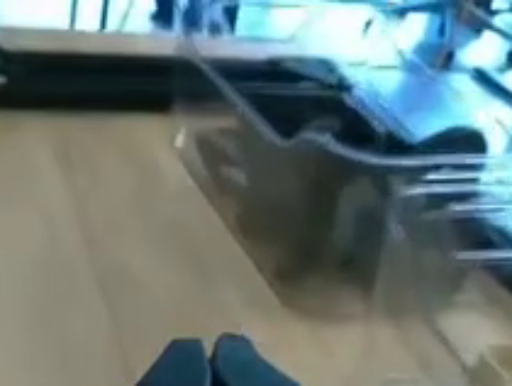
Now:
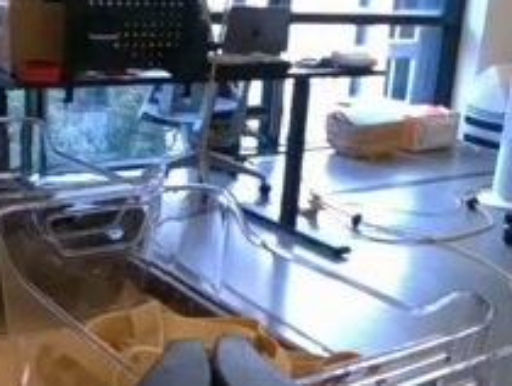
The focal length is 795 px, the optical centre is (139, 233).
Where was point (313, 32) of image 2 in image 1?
out of view
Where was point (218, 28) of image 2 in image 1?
out of view
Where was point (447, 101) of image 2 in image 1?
out of view
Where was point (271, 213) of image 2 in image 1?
out of view
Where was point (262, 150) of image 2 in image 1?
out of view
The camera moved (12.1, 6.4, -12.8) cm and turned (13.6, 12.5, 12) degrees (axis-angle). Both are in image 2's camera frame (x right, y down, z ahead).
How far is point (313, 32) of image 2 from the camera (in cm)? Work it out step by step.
Match in image 1: out of view, so can't triangulate
Depth by eye ≈ 481.3 cm
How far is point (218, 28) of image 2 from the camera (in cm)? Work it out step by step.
Match in image 1: out of view, so can't triangulate
Depth by eye ≈ 290.5 cm
